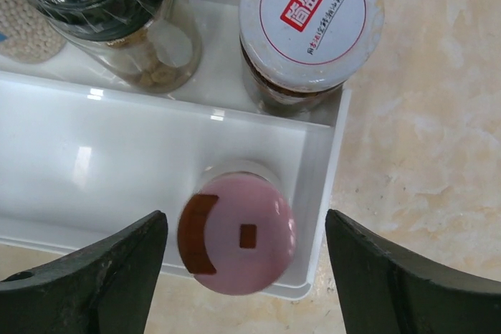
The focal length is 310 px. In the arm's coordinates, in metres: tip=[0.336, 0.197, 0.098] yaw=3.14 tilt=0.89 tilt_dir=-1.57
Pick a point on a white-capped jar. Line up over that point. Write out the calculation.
White-capped jar: pixel (308, 39)
Where the gripper would land: (246, 216)
Gap right in the picture ≈ 0.026 m
Gap up in the picture ≈ 0.076 m
Picture right, in the arm's axes = (cos(yaw), sin(yaw)) = (cos(3.14), sin(3.14)) = (-1.000, 0.002)
Picture up, in the arm's axes = (-sin(yaw), cos(yaw)) = (-0.002, -1.000)
Move = gap right × picture right + gap up × picture up = 0.026 × (-1.000, 0.002) + 0.076 × (-0.002, -1.000) = (-0.026, -0.076) m
Target = tip + move = (0.336, 0.197) + (-0.026, -0.076) = (0.310, 0.121) m
Distance to move = √((-0.026)² + (-0.076)²) = 0.080 m
Already lined up (within 0.02 m)? 0.080 ≥ 0.02, so no
